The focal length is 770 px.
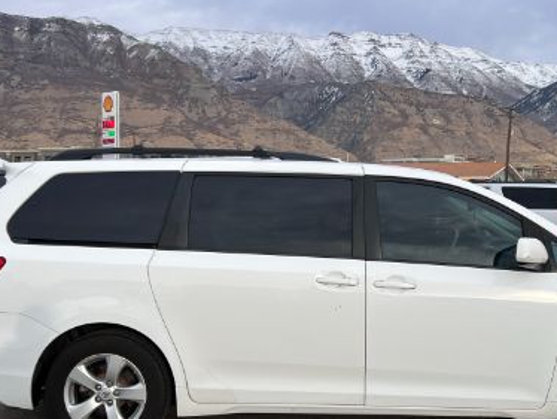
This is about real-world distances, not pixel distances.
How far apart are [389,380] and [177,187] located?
168cm

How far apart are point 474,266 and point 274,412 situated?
1425 millimetres

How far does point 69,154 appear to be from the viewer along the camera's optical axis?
17.8ft

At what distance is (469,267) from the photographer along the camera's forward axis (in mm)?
4362

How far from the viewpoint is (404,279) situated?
14.1ft

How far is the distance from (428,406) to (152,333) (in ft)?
5.31

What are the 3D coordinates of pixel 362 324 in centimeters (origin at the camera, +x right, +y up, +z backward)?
(47, -65, -430)

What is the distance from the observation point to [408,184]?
4556 mm

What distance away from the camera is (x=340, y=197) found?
14.9ft

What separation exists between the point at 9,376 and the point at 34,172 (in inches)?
48.0

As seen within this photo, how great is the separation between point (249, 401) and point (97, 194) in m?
1.52

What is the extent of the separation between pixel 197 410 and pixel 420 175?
190cm

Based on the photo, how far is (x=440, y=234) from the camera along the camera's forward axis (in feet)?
14.6

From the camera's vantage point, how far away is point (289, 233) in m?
4.47

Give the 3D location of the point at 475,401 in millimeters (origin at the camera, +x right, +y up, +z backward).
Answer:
(1127, -1098, -4316)

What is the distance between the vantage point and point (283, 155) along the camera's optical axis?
18.3 feet

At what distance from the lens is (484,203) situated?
178 inches

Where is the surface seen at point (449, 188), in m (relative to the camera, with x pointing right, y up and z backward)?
(1.02, 0.12, -4.56)
